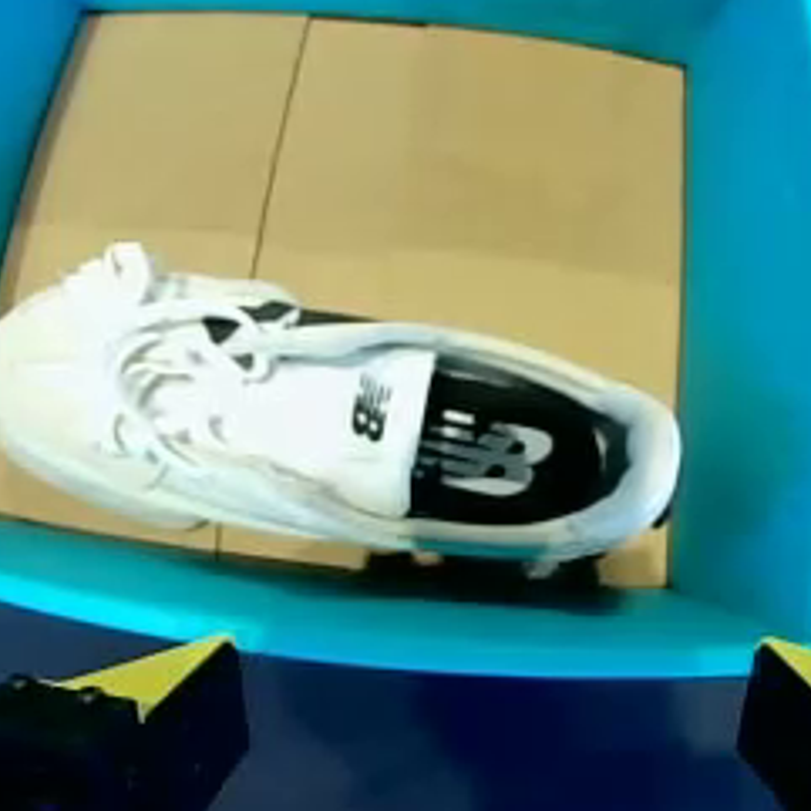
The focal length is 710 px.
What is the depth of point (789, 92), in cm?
24.6
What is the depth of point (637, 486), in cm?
21.1
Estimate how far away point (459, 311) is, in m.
0.331
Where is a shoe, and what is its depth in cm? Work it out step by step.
Pixel: (176, 398)
Edges: (296, 533), (351, 321)
Span in the image = √((351 − 296)² + (533 − 321)²) = 219 px
Real span ≈ 7.0 cm
Depth = focal length × real span ÷ span in the image = 710 × 7.0 ÷ 219 = 22.7 cm
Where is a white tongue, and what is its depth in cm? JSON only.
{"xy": [328, 422], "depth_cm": 21.7}
